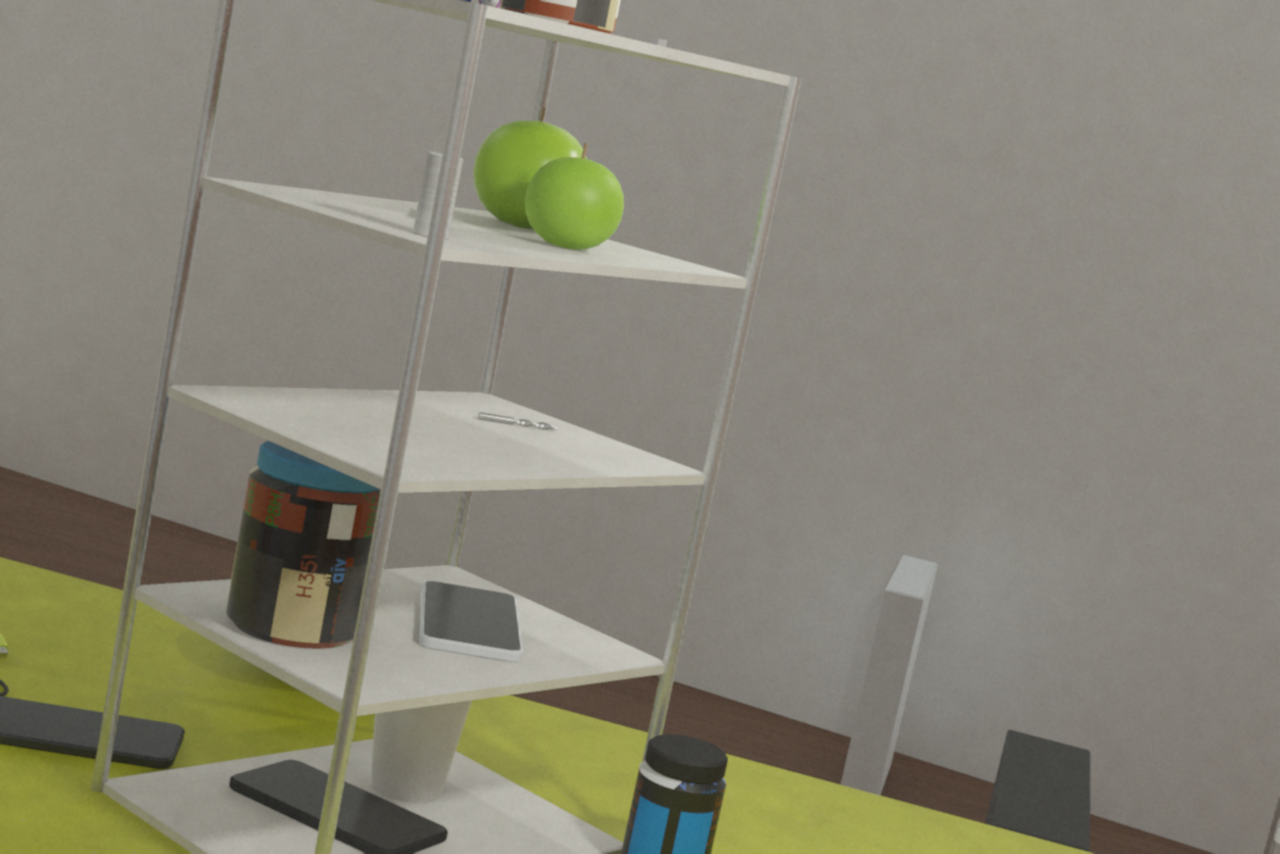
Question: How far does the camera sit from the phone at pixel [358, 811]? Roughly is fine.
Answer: 1.3 m

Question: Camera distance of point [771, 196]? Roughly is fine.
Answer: 1.3 m

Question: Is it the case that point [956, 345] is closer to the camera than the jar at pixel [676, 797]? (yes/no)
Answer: no

